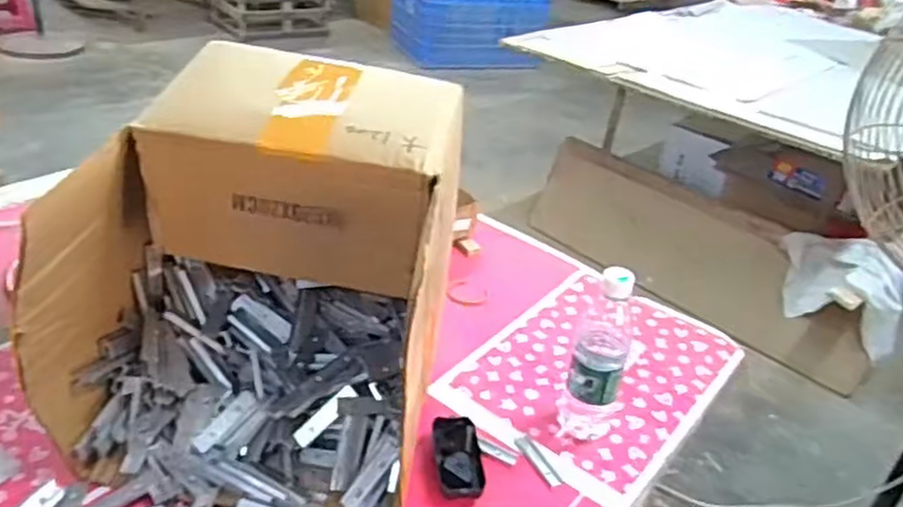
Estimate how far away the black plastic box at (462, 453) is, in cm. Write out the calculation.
Edge pixels: (452, 417), (464, 498)
Physical span: about 9.4 cm
Apparent span = sqrt((464 - 452)^2 + (498 - 417)^2) = 82 px
Focal length: about 740 px
Depth = focal length * physical span / apparent span = 740 * 9.4 / 82 = 84.8 cm
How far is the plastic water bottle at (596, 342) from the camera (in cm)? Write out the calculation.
Edge pixels: (624, 267), (577, 439)
Physical span: about 20.9 cm
Apparent span = sqrt((624 - 577)^2 + (439 - 267)^2) = 178 px
Depth = focal length * physical span / apparent span = 740 * 20.9 / 178 = 86.9 cm
